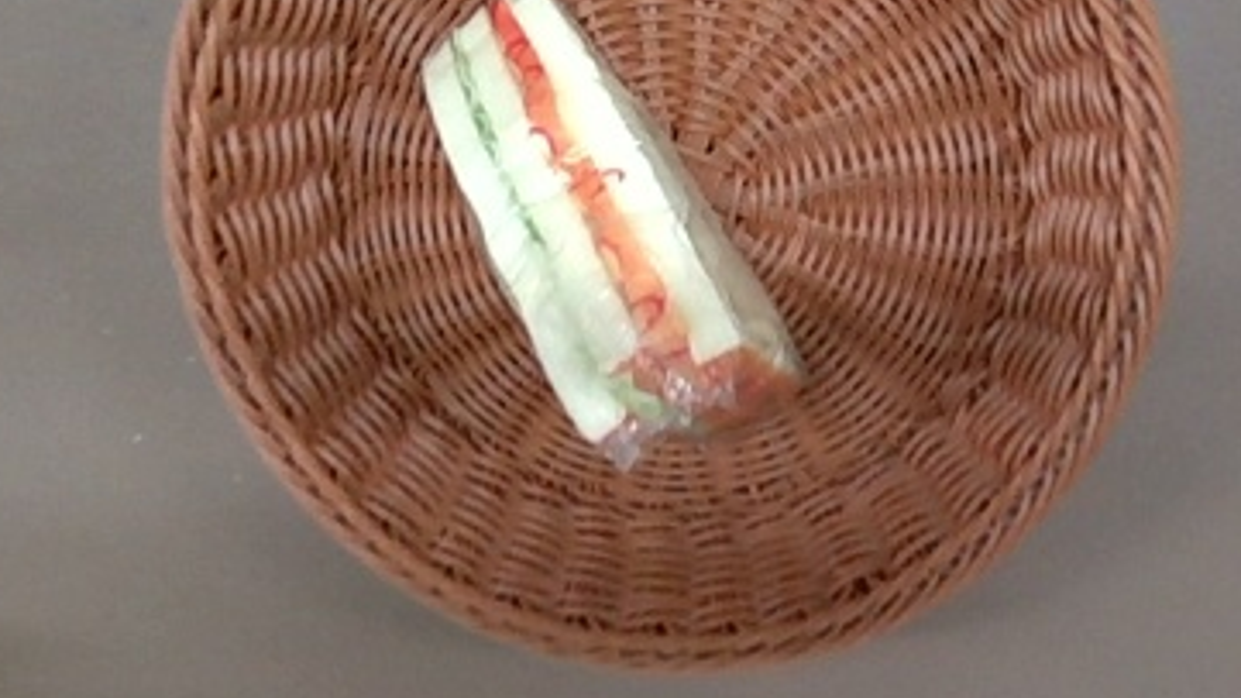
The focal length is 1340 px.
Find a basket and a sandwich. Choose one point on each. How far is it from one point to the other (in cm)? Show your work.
Basket: pixel (1050, 376), depth ≈ 41.0 cm
Sandwich: pixel (606, 211), depth ≈ 34.2 cm
Offset across the image ≈ 13.3 cm
Depth offset = 41.0 - 34.2 = 6.8 cm
Straight-line distance = sqrt(offset across the image^2 + depth offset^2) = sqrt(13.3^2 + 6.8^2) = 14.9 cm
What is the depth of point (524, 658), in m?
0.490
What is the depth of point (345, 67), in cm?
41.2
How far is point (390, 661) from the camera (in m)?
0.491
